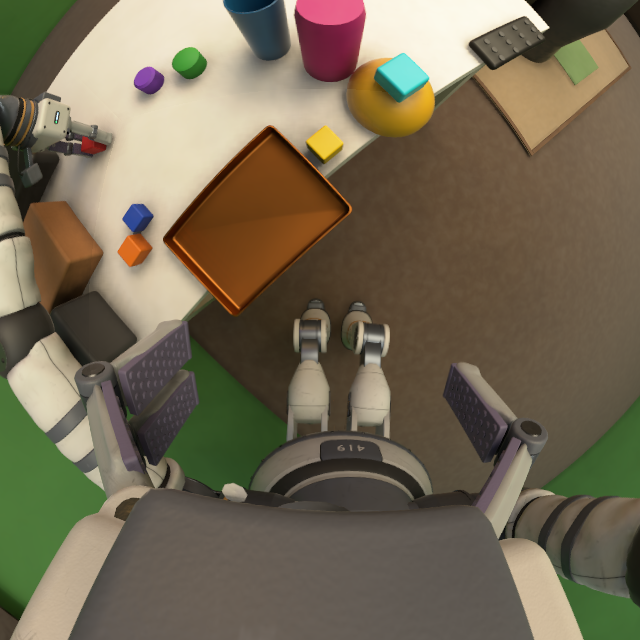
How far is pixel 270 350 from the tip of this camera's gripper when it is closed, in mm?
1168

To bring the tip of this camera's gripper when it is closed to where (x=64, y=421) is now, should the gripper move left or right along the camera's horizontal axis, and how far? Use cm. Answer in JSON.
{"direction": "left", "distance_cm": 23.6}

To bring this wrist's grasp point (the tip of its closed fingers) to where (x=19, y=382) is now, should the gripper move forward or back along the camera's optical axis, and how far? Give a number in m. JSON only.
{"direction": "forward", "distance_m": 0.033}

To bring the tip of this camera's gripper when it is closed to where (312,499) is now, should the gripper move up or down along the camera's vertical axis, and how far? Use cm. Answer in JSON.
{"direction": "down", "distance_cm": 19.0}

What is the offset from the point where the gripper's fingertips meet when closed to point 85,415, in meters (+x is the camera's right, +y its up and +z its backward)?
(-0.222, -0.066, -0.076)

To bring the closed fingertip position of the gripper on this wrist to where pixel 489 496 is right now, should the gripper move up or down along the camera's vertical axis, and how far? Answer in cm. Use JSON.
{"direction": "down", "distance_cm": 2.0}

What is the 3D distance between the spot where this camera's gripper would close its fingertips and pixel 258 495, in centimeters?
26.0

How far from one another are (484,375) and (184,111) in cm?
151.9

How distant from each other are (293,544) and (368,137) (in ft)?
1.382

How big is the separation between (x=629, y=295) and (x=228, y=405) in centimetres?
237.2

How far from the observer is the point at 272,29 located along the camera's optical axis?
0.729 feet

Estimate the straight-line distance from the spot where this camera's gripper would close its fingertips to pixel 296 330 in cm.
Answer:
65.4

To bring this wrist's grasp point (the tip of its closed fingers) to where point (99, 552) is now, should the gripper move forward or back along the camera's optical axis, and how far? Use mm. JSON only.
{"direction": "back", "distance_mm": 106}

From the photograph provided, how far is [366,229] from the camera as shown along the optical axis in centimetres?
108.7

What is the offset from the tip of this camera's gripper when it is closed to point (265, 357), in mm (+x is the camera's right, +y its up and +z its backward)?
(-242, -142, -1155)

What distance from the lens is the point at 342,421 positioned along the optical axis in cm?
139.5

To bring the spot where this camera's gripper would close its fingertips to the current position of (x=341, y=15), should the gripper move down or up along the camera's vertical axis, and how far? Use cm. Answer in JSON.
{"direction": "up", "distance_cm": 32.1}

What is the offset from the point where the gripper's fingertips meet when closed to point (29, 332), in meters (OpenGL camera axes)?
(-0.266, 0.013, -0.046)

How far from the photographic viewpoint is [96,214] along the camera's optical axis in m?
0.378

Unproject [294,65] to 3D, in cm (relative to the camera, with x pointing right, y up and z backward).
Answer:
(-3.6, 35.6, -30.4)
